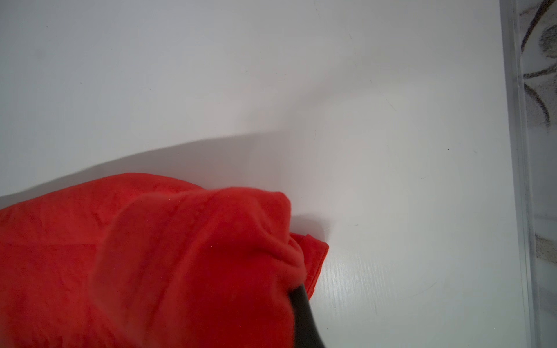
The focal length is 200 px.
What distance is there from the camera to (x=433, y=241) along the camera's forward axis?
0.709 ft

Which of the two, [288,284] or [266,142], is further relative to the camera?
[266,142]

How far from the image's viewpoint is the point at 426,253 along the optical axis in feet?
0.713

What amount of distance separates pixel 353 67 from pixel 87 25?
27.4 cm

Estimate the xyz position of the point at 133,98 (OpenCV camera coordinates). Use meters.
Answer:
(-0.154, -0.070, 0.203)

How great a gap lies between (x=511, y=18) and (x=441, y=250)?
0.244 m

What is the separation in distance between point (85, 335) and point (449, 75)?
0.445 m

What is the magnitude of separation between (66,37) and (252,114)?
202mm

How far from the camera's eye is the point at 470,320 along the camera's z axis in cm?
22.3

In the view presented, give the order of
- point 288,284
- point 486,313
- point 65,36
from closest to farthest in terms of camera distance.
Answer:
point 288,284 → point 65,36 → point 486,313

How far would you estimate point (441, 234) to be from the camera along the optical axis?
8.49 inches

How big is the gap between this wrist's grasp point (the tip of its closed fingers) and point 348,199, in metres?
0.139

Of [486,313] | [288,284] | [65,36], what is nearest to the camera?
[288,284]

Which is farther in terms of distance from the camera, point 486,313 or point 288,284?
point 486,313

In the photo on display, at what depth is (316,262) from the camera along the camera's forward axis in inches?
7.85

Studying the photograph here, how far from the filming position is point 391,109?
0.205m

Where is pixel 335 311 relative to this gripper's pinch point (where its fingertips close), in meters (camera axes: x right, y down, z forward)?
(0.061, 0.099, 0.127)

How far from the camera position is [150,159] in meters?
0.208

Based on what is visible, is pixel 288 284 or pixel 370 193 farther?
pixel 370 193

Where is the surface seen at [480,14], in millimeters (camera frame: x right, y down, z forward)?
(205, -149, 200)

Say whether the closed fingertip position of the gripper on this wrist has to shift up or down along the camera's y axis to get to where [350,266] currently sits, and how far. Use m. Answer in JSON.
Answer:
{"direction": "down", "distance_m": 0.050}

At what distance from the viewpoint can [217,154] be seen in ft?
0.680

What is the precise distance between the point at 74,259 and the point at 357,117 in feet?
1.051

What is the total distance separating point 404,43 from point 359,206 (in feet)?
0.537

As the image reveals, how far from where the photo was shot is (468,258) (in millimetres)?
218

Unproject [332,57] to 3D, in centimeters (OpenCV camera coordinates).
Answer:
(5.2, -10.8, 20.1)

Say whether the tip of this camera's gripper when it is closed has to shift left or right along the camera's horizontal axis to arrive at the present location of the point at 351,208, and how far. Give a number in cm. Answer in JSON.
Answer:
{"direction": "right", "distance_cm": 7.6}
